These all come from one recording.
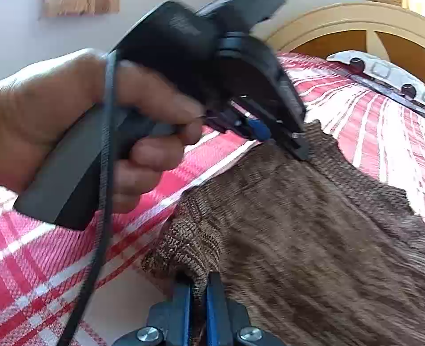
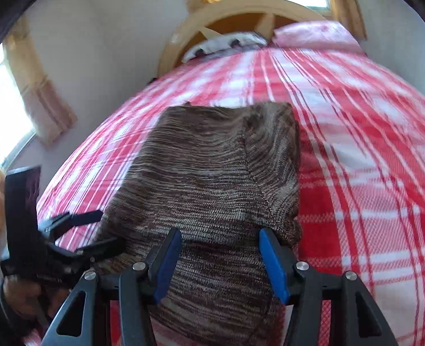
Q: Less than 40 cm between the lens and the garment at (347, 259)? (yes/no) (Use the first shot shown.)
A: yes
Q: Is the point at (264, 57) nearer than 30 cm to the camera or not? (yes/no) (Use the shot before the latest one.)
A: yes
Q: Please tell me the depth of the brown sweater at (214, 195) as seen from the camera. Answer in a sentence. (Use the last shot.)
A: Relative to the camera, the brown sweater at (214, 195) sits at a depth of 14.1 cm.
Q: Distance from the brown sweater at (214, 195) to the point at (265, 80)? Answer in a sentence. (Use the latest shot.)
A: The distance from the point at (265, 80) to the brown sweater at (214, 195) is 37.8 cm.
